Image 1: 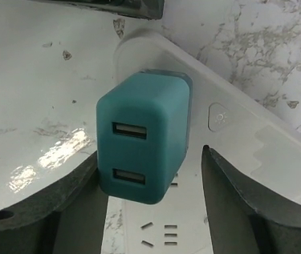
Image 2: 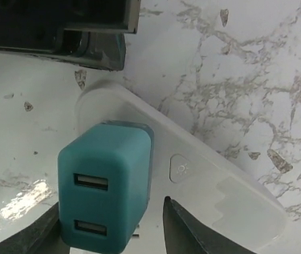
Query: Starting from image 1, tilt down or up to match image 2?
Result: up
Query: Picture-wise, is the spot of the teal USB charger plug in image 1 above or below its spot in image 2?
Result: above
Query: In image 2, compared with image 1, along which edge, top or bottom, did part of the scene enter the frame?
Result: top
